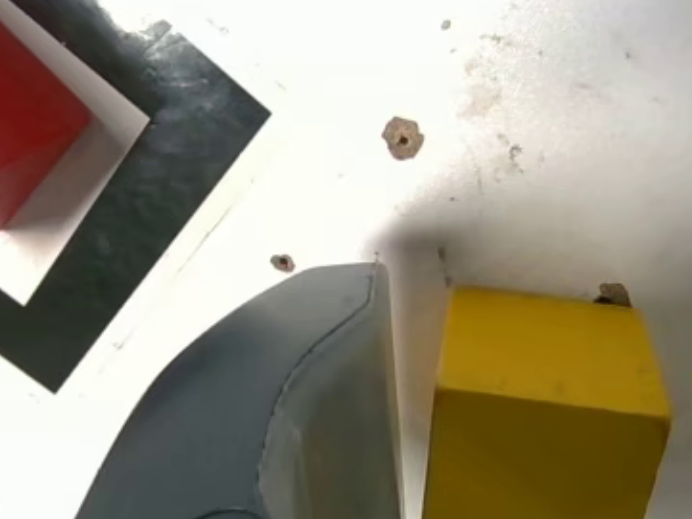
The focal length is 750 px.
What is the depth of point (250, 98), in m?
0.148
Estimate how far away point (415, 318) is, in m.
0.167
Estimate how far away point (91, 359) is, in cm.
18.6
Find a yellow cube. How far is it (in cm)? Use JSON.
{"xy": [543, 428], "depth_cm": 12.5}
